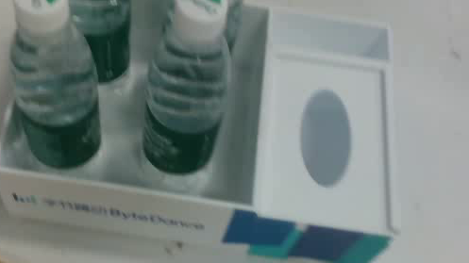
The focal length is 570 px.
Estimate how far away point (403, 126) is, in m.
0.54
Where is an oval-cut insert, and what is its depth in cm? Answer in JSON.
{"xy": [327, 136], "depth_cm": 44.0}
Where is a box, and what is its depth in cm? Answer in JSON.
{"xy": [149, 221], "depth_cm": 44.5}
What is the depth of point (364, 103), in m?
0.46
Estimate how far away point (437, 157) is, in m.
0.52
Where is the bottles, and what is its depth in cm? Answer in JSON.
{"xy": [58, 107], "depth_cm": 38.6}
